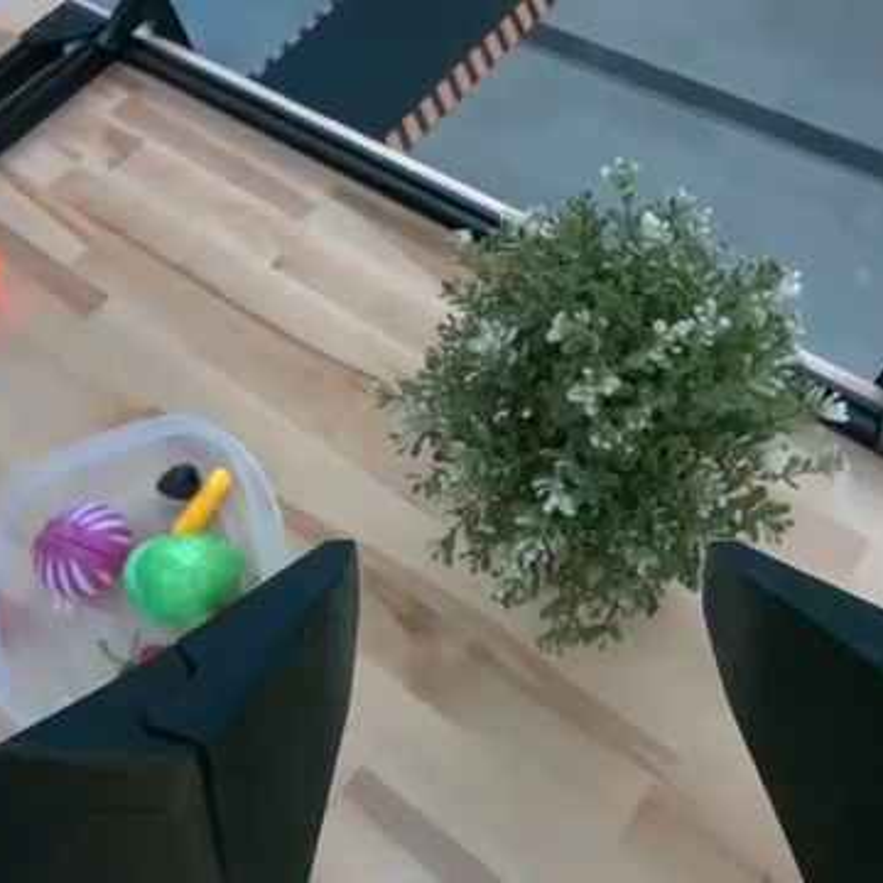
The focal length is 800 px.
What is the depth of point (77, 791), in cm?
4.1
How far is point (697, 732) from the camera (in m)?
0.419
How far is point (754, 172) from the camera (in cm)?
174.9
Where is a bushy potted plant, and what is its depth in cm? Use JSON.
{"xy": [604, 418], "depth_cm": 28.8}
